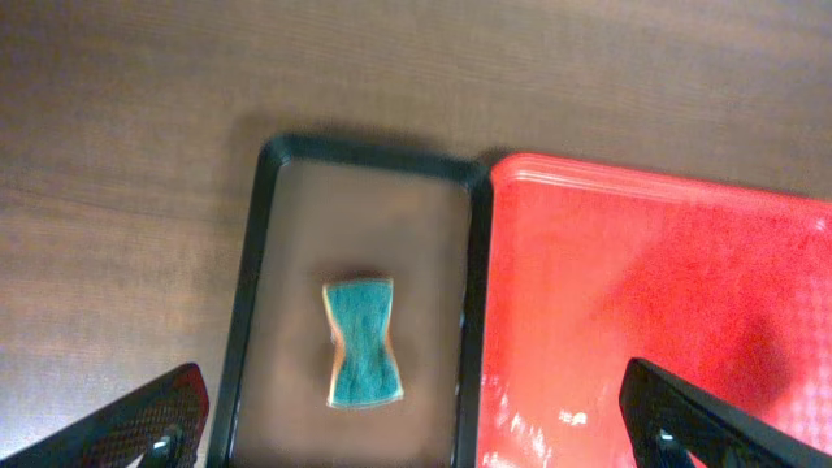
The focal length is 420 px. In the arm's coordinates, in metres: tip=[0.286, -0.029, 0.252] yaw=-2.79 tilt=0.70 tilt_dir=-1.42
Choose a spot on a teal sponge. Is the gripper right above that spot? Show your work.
Teal sponge: pixel (362, 345)
Where the gripper would land: (363, 346)
Gap right in the image ≈ -0.002 m
Gap up in the image ≈ 0.002 m
Image right, in the arm's axes = (cos(yaw), sin(yaw)) = (cos(-2.79), sin(-2.79)) = (-0.939, -0.344)
Image up, in the arm's axes = (-sin(yaw), cos(yaw)) = (0.344, -0.939)
Move = gap right * image right + gap up * image up = -0.002 * (-0.939, -0.344) + 0.002 * (0.344, -0.939) = (0.003, -0.001) m
New position = tip + move = (0.286, -0.029) + (0.003, -0.001) = (0.289, -0.030) m
Distance to move = sqrt(0.003^2 + (-0.001)^2) = 0.003 m
Lined up (within 0.02 m)? 0.003 < 0.02, so yes
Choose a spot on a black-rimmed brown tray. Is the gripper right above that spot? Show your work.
Black-rimmed brown tray: pixel (260, 260)
Where the gripper would land: (363, 346)
Gap right in the image ≈ -0.085 m
Gap up in the image ≈ 0.067 m
Image right, in the arm's axes = (cos(yaw), sin(yaw)) = (cos(-2.79), sin(-2.79)) = (-0.939, -0.344)
Image up, in the arm's axes = (-sin(yaw), cos(yaw)) = (0.344, -0.939)
Move = gap right * image right + gap up * image up = -0.085 * (-0.939, -0.344) + 0.067 * (0.344, -0.939) = (0.103, -0.034) m
New position = tip + move = (0.286, -0.029) + (0.103, -0.034) = (0.389, -0.063) m
Distance to move = sqrt(0.103^2 + (-0.034)^2) = 0.108 m
Lined up (within 0.02 m)? 0.108 >= 0.02, so no
